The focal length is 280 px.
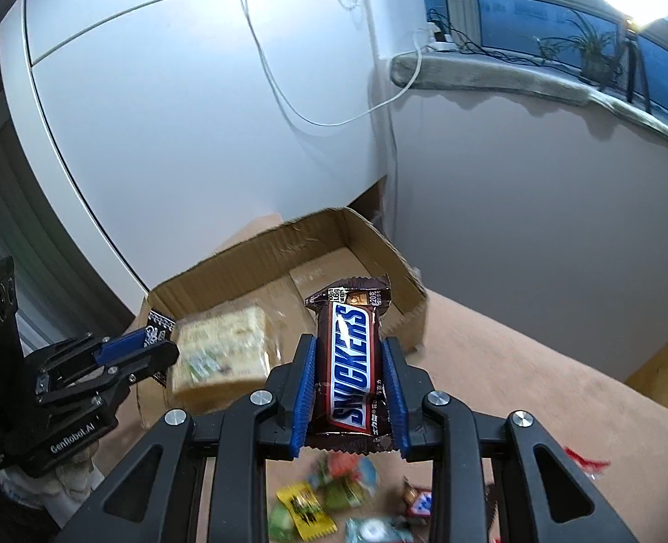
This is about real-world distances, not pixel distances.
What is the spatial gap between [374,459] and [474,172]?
1.941 feet

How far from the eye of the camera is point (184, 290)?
0.30 m

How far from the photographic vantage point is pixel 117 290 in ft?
1.02

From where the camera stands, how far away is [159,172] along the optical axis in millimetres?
312

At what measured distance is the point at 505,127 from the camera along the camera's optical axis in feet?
1.43

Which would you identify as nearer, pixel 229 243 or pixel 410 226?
pixel 229 243

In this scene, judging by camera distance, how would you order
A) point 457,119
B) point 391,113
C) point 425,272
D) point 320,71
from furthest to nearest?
point 425,272 → point 391,113 → point 457,119 → point 320,71

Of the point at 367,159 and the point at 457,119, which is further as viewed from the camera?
the point at 367,159

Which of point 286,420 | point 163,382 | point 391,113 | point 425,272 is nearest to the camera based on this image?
point 286,420

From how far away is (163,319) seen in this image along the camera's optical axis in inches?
6.58

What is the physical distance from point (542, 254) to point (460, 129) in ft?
1.13

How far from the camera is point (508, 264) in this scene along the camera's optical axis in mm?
625

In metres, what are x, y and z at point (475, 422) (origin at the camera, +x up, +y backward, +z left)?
(-0.042, -0.064, -0.039)

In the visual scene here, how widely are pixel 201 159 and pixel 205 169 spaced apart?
0.02m

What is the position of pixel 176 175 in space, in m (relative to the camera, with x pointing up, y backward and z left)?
(0.132, -0.334, 0.218)

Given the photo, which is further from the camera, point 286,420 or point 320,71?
point 320,71

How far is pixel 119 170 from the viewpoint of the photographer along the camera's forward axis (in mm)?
265

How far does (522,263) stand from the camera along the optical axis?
59.0 centimetres

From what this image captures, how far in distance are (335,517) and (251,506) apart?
178 millimetres

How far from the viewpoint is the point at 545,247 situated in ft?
1.71

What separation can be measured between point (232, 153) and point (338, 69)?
0.28 m

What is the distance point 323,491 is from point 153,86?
1.522ft

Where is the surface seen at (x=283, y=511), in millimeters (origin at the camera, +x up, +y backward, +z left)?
(-183, -157, 41)
